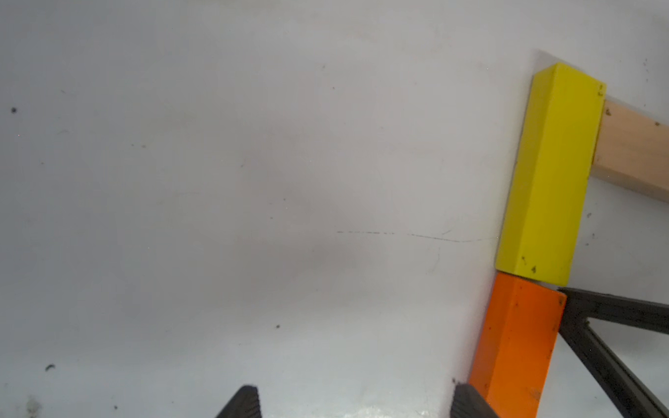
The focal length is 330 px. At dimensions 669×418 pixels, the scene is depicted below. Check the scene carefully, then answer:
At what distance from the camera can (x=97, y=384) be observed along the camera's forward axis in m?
0.122

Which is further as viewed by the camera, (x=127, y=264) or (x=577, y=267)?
(x=577, y=267)

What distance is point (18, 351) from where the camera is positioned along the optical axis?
0.387ft

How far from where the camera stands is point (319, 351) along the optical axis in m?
0.136

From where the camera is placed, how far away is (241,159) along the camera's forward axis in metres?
0.130

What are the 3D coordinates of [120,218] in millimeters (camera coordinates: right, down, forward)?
(-75, 3, 123)

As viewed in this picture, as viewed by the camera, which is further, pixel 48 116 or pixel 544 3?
pixel 544 3

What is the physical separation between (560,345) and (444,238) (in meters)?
0.083

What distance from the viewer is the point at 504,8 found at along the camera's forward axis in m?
0.150

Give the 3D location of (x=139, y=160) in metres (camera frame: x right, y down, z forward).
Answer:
(-0.069, -0.016, 0.124)

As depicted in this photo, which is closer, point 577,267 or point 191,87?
point 191,87

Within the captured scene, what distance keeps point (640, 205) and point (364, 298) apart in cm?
15.7

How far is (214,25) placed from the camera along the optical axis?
0.422ft

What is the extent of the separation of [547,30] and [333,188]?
5.00 inches

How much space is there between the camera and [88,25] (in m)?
0.122

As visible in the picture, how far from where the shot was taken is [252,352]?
0.131m

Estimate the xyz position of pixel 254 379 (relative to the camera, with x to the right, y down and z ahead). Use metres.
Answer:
(-0.031, 0.063, 0.131)

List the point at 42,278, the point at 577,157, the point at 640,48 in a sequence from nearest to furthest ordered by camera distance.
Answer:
the point at 42,278, the point at 577,157, the point at 640,48

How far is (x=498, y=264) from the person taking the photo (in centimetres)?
14.7

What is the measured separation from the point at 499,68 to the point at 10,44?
185 mm

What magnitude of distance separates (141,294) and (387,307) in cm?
9.4

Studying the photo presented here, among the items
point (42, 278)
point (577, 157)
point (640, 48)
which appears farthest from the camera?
point (640, 48)
